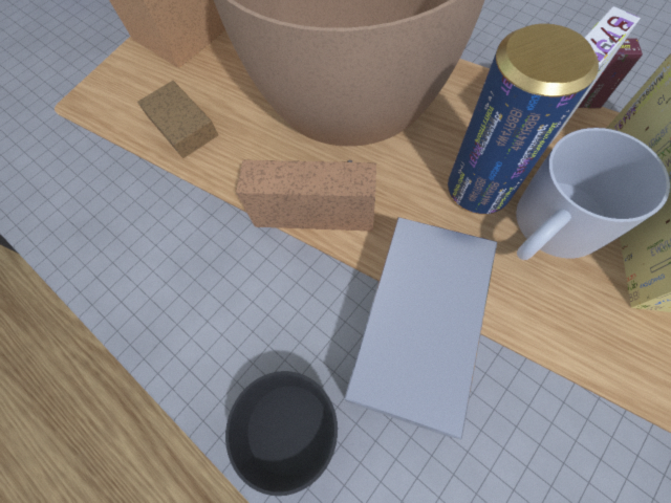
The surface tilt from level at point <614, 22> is 0°.
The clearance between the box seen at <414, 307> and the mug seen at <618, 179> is 1.7 cm.
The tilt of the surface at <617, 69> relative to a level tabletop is 90°.
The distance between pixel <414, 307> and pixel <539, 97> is 13.7 cm.
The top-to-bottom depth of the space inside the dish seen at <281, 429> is 2.5 cm.
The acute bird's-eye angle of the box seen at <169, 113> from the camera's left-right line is 50°.
